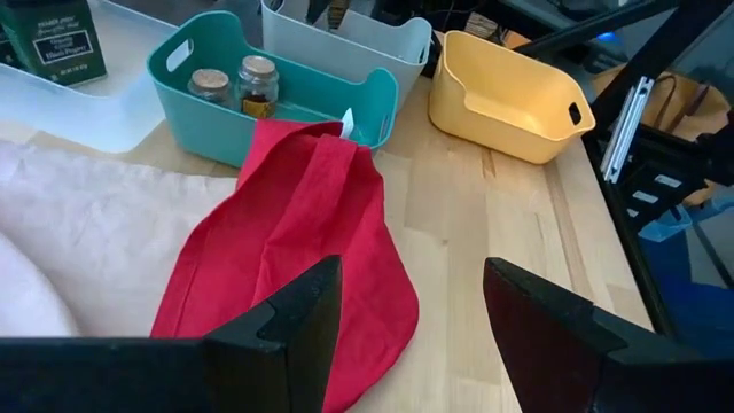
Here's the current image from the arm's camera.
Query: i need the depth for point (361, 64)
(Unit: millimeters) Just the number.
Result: 416
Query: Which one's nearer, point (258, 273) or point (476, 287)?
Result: point (258, 273)
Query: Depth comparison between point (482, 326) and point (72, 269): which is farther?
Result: point (482, 326)
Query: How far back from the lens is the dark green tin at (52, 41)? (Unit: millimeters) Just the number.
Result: 317
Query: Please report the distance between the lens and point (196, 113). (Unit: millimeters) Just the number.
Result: 294
